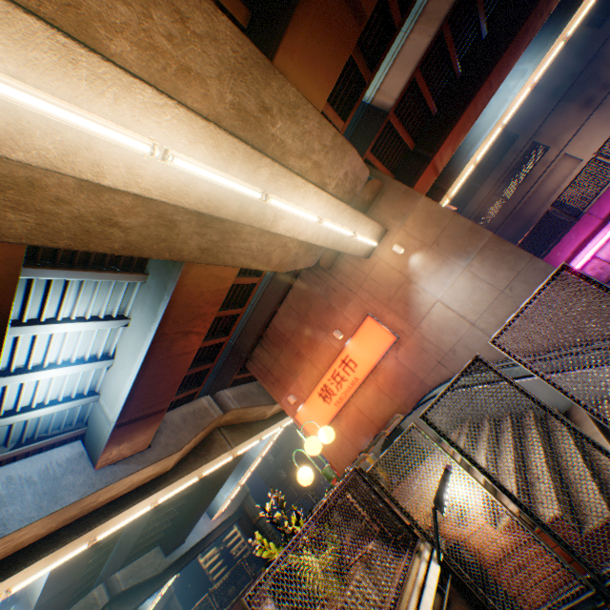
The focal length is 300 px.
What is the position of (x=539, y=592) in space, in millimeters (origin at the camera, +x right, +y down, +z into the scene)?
(2719, 3325, 3529)

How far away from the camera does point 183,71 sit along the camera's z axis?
4789 mm

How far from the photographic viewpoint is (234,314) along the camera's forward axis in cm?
1420

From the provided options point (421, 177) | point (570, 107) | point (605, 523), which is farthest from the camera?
point (570, 107)

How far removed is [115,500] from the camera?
478 inches

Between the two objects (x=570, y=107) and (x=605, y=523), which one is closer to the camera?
(x=605, y=523)

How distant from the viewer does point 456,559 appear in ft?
13.7

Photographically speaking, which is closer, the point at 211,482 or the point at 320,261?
the point at 320,261

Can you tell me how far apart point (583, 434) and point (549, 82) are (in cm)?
4032

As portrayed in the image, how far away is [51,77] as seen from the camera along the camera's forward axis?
341cm

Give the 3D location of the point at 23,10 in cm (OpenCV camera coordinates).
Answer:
(-276, -289, 299)

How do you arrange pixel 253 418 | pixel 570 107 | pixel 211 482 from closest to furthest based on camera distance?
pixel 253 418, pixel 211 482, pixel 570 107

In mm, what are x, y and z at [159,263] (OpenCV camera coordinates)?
(-4267, -1217, 8953)

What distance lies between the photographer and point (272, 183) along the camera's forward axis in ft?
22.0

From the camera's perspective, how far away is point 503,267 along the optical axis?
35.7 ft

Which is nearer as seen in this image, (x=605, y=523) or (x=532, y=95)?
(x=605, y=523)

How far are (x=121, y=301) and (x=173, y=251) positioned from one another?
4.00 m

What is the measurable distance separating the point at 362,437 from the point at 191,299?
981 centimetres

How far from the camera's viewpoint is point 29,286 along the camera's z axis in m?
7.43

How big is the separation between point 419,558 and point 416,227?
1102cm

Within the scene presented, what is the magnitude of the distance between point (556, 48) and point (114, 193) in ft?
82.1

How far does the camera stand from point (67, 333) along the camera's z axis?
8875 millimetres

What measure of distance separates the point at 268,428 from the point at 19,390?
13.4 meters
